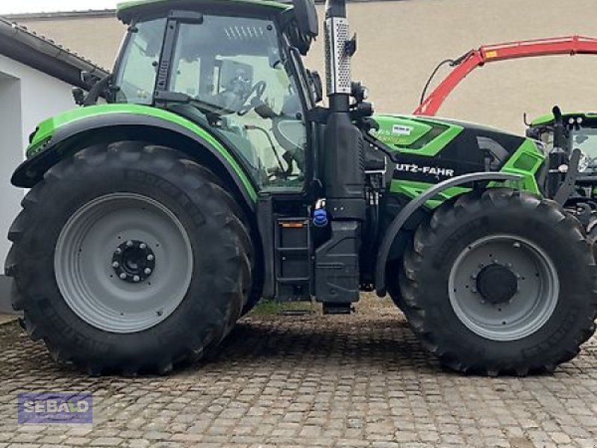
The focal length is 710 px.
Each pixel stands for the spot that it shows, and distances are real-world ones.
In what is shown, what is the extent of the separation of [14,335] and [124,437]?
10.7ft

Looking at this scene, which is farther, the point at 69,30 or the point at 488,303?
the point at 69,30

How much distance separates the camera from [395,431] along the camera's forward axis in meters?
3.60

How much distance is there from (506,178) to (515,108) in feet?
45.9

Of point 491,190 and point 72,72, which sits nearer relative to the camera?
point 491,190

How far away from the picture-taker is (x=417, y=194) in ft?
17.6

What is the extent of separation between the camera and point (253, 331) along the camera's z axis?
254 inches

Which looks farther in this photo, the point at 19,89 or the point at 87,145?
the point at 19,89

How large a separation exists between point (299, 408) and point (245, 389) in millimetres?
514

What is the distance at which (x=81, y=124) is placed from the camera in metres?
4.74

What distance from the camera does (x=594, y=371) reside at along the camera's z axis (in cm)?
495

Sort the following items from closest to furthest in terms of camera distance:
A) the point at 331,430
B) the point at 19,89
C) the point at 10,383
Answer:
the point at 331,430, the point at 10,383, the point at 19,89

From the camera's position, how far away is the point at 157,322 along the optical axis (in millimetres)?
4723

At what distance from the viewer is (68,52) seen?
8141 millimetres

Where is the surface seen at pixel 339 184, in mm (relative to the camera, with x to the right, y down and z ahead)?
(289, -279, 5043)

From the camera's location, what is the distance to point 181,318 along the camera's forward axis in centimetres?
466

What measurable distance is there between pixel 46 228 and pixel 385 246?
2.29 m

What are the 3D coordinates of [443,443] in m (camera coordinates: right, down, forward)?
(0.70, 1.06, 3.42)

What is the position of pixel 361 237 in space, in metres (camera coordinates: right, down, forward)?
(0.46, 0.10, 5.18)

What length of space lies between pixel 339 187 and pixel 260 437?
2.07 m

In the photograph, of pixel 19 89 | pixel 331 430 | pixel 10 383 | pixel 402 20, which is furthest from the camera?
pixel 402 20

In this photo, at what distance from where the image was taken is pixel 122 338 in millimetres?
4688

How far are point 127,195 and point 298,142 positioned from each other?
1.29 metres
